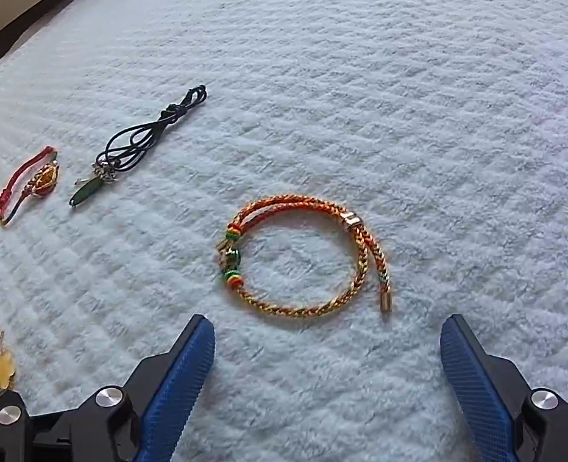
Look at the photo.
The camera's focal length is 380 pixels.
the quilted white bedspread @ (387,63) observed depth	20.4 cm
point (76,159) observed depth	22.8 cm
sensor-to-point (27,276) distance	17.5 cm
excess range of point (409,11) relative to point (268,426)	13.6 cm
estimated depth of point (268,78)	22.0 cm
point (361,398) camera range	10.5 cm
